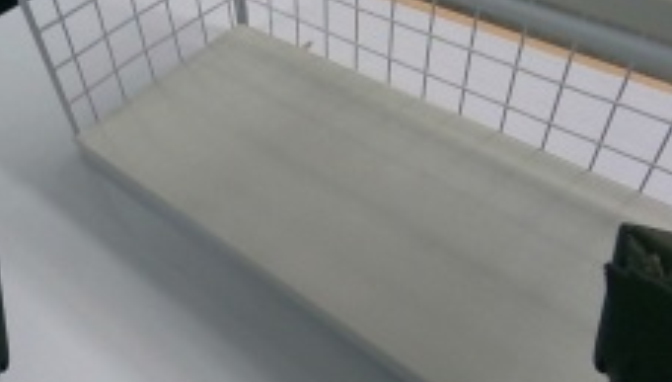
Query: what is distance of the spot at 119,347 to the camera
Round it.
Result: I'd estimate 30 centimeters.
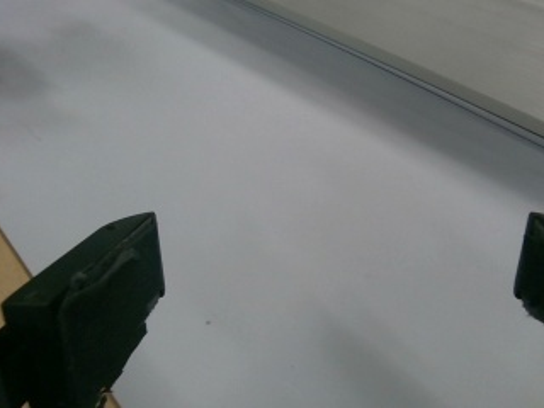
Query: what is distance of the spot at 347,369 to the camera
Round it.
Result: I'd estimate 15 centimeters.
